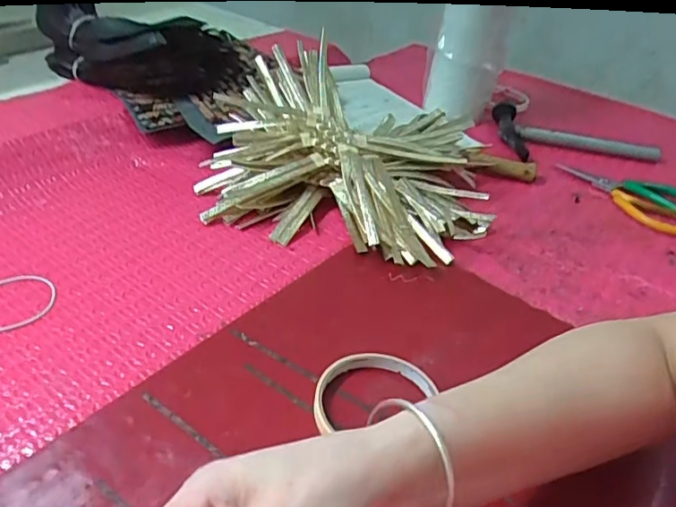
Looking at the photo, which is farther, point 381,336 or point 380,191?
point 380,191

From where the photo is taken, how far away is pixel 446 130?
64.7 centimetres

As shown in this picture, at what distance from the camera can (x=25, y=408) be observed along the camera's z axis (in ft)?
1.216

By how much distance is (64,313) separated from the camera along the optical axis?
44.3cm

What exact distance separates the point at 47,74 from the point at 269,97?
0.330m

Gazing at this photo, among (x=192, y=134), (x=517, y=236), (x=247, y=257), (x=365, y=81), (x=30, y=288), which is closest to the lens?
(x=30, y=288)

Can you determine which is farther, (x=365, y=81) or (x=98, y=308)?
(x=365, y=81)

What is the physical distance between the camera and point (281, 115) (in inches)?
23.85

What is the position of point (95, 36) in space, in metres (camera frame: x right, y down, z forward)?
(-0.304, -0.272, 0.707)

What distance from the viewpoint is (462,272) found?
516mm

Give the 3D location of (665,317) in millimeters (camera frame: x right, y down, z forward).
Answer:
(188, 37, 329)

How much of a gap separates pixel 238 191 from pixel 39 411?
11.01 inches

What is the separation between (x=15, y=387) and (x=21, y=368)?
1.6cm

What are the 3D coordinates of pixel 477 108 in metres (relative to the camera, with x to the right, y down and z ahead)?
(0.187, -0.194, 0.766)

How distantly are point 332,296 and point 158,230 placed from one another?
196 mm

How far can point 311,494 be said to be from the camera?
0.205 meters

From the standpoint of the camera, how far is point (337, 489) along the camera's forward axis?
0.682 ft

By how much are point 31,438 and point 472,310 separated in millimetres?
333

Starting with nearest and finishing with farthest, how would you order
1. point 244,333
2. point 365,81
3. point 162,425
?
point 162,425
point 244,333
point 365,81

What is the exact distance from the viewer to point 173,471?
1.059 ft

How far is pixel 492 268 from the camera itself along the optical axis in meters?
0.552

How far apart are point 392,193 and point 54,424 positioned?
1.147ft

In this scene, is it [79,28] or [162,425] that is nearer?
[162,425]
